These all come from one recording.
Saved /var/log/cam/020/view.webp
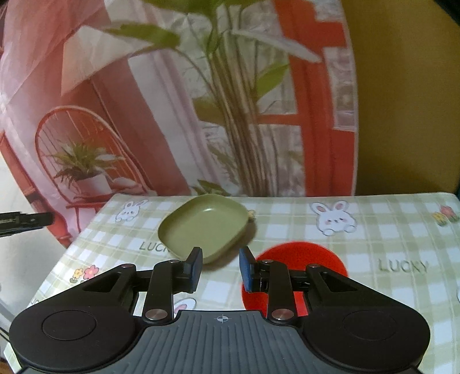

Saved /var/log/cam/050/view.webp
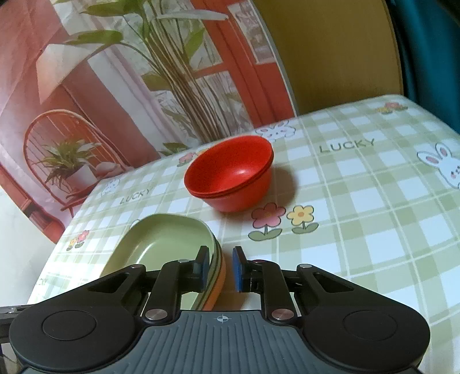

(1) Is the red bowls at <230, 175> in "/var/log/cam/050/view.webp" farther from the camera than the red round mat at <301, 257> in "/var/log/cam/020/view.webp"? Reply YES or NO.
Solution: YES
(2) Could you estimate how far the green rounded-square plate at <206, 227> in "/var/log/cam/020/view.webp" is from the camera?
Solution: roughly 392 millimetres
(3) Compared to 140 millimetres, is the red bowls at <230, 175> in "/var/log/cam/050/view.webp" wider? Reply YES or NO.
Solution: NO
